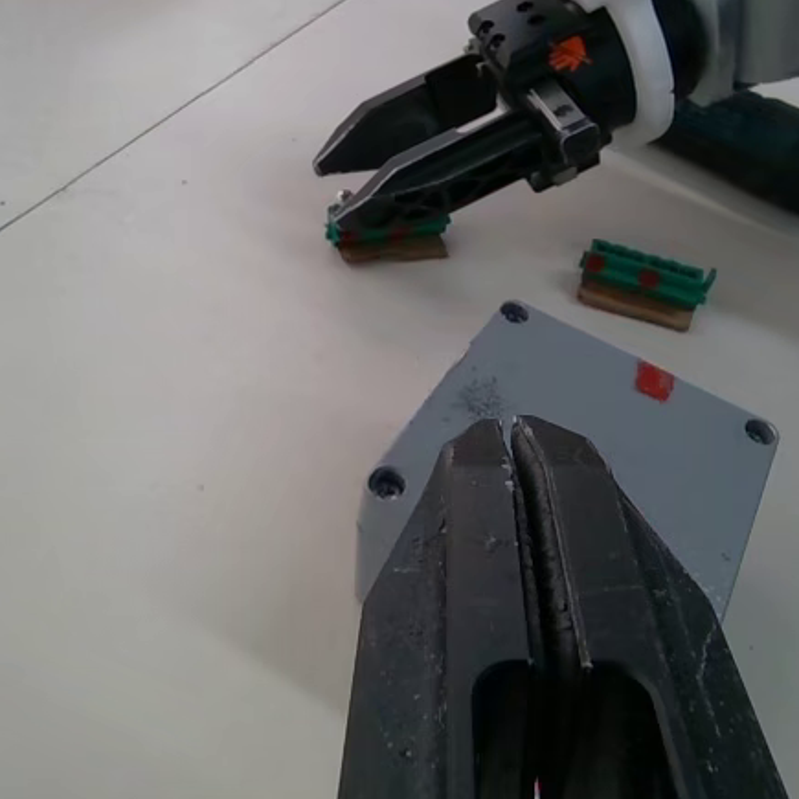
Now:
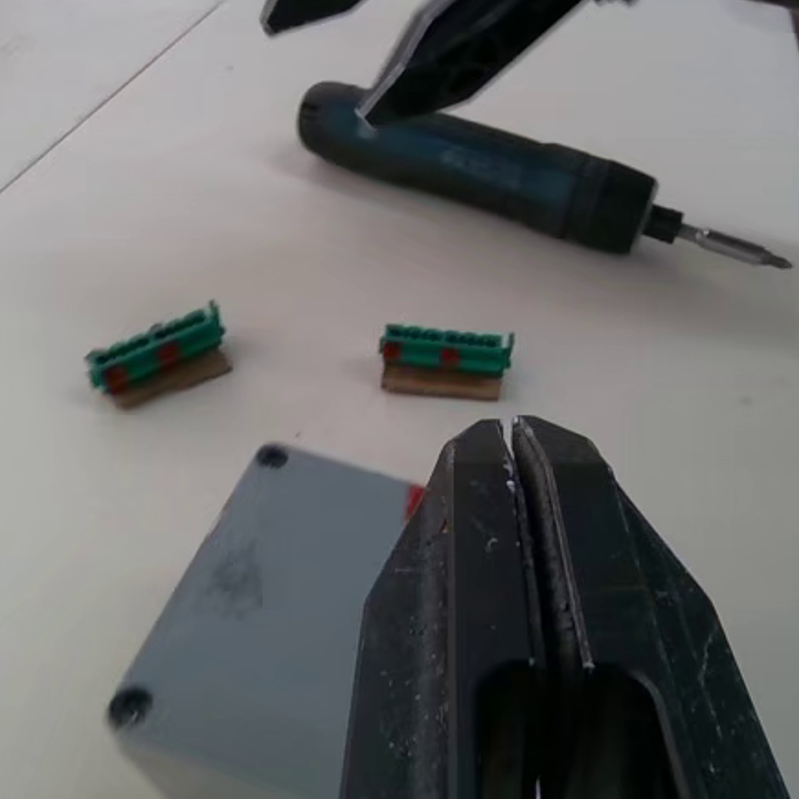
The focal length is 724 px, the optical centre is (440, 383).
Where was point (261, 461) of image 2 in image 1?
[504, 315]
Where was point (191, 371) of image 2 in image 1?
[414, 248]
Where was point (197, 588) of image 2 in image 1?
[446, 403]
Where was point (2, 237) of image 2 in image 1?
[251, 107]
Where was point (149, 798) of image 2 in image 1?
[350, 588]
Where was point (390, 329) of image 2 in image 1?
[597, 244]
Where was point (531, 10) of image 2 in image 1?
moved
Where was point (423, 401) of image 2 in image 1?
[618, 316]
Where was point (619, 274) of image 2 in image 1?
out of view
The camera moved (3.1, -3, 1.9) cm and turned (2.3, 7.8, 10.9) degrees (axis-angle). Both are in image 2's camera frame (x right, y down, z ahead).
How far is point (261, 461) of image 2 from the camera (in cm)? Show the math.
Match in image 1: (504, 315)
Lens distortion: small
Without the rotation = (504, 315) rotated by (-2.3, -7.8, -10.9) degrees = (395, 343)
Shift in x = 395 - 261 = 134 px
Pixels from centre = 395 - 440 = -45 px
Depth = (focal length × move right - pixels from centre × move ahead) / shift = (724 × 3.1 - (-45) × 1.9) / 134 = (2244.4 - (-85.5)) / 134 = 2329.9 / 134 = 17.4 cm
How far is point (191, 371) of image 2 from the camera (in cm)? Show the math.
Match in image 1: (414, 248)
Lens distortion: small
Without the rotation = (414, 248) rotated by (-2.3, -7.8, -10.9) degrees = (293, 293)
Shift in x = 293 - 191 = 102 px
Pixels from centre = 293 - 440 = -147 px
Depth = (focal length × move right - pixels from centre × move ahead) / shift = (724 × 3.1 - (-147) × 1.9) / 102 = (2244.4 - (-279.3)) / 102 = 2523.7 / 102 = 24.7 cm
